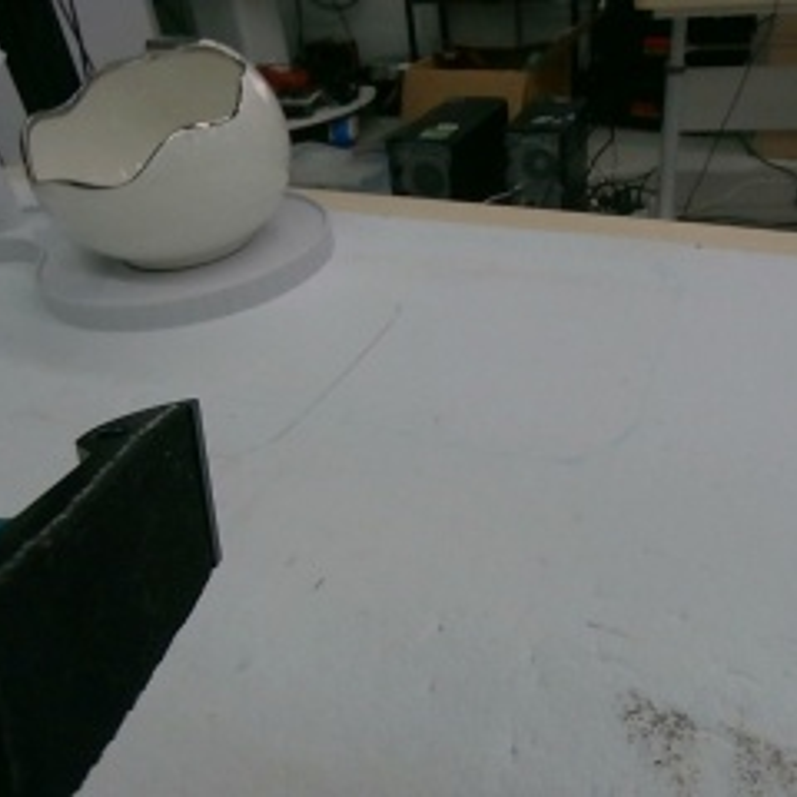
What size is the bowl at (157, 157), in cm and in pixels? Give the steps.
True size ≈ 12.8 cm
Edges: (42, 205), (283, 119)
Size in pixels = √((283 − 42)² + (205 − 119)²) = 256 px
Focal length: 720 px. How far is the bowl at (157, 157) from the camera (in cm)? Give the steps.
Distance from the camera = focal length × true size / size in pixels = 720 × 12.8 / 256 = 36.0 cm
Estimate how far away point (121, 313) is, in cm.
36.3
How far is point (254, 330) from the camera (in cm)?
35.8
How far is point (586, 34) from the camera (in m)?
2.610
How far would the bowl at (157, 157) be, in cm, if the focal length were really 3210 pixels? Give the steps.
Distance from the camera = focal length × true size / size in pixels = 3210 × 12.8 / 256 = 160.5 cm
